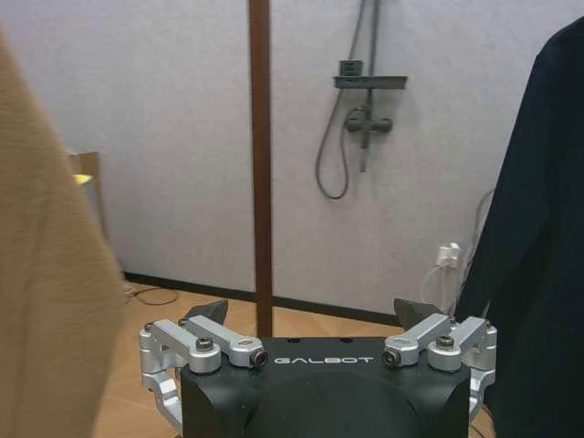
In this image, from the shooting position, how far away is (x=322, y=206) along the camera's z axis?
165.0 centimetres

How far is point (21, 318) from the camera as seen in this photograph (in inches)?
10.05

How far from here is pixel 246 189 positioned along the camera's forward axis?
5.579ft

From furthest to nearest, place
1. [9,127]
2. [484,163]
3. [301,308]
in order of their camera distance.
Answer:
[301,308] > [484,163] > [9,127]

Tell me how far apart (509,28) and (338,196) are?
0.873m

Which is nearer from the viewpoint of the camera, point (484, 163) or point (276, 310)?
point (484, 163)

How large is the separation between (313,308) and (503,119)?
117.5cm

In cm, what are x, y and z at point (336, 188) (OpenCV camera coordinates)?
(18.7, -15.7, 160.8)

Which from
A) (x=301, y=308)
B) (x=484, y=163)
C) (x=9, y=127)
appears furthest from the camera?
(x=301, y=308)

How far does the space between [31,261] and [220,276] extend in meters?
1.713

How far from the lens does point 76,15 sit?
1.730 m

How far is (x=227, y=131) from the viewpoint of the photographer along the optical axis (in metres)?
1.676

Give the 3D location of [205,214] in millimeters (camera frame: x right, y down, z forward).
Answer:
(-455, -44, 1841)

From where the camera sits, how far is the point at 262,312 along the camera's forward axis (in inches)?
38.56

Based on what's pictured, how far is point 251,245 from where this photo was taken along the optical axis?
1809mm

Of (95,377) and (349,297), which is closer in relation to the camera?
(95,377)

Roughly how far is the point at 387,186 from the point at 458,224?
334 millimetres

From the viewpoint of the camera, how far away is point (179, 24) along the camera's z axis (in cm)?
159.7

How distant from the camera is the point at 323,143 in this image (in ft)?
5.131

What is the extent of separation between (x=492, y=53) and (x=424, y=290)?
0.994 meters

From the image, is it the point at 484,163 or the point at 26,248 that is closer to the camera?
the point at 26,248

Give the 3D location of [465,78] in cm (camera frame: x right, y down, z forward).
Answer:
(64.8, -54.7, 134.9)

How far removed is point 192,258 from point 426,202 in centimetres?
123.1
